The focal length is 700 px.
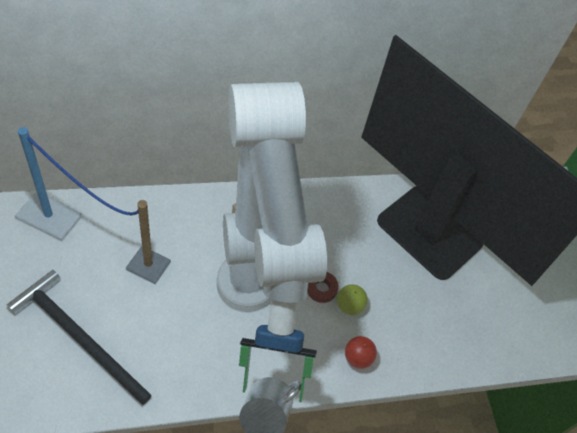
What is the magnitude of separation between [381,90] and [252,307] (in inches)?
21.03

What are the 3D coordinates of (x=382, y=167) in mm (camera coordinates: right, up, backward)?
(294, 155, -2172)

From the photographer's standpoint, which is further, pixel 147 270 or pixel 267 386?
pixel 147 270

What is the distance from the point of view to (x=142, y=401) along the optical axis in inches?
51.91

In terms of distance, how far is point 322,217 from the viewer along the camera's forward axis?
161.8 centimetres

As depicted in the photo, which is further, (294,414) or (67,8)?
(294,414)

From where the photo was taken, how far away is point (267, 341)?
1.195m

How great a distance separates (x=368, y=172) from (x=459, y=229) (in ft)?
1.959

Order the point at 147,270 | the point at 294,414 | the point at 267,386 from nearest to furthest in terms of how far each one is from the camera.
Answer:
1. the point at 267,386
2. the point at 147,270
3. the point at 294,414

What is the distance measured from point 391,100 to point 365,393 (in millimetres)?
611

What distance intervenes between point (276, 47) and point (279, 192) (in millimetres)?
696

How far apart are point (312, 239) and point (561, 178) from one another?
477 mm

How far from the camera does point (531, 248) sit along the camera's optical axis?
1397 mm

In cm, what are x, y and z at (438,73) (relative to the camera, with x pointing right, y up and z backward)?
(28.8, 27.5, -132.9)

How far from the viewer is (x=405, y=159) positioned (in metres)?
1.545

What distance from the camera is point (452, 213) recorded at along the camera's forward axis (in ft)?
4.967

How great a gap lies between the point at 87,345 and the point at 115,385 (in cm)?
9.4

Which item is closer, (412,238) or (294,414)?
(412,238)

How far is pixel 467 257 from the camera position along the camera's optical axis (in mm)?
1593

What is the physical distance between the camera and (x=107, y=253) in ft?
4.934

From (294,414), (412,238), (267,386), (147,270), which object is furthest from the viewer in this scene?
(294,414)

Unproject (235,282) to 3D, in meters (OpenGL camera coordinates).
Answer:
(-0.108, -0.134, -1.430)

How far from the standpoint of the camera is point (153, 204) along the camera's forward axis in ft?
5.199
